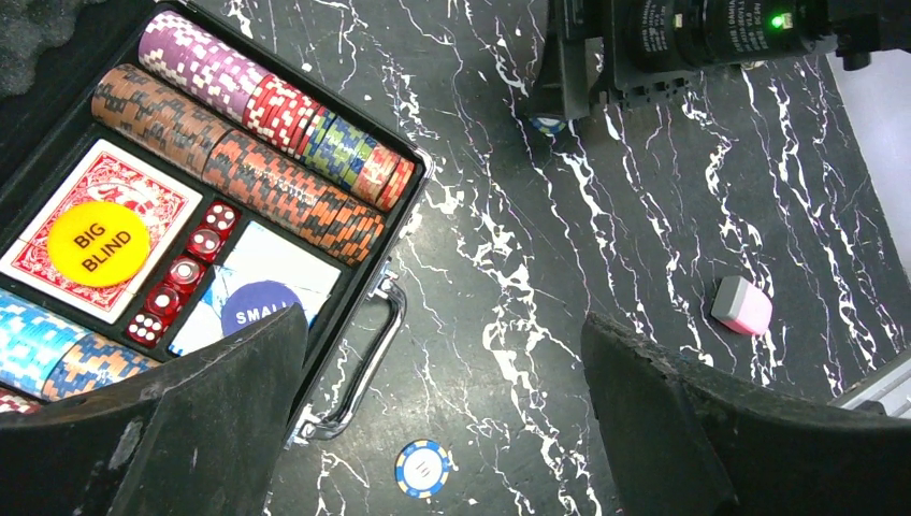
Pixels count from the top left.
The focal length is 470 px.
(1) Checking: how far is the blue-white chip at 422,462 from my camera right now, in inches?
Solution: 13.2
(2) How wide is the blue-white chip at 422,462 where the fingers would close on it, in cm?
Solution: 3.9
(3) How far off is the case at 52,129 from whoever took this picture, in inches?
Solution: 10.0
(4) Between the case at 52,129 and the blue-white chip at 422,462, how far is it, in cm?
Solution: 30.8
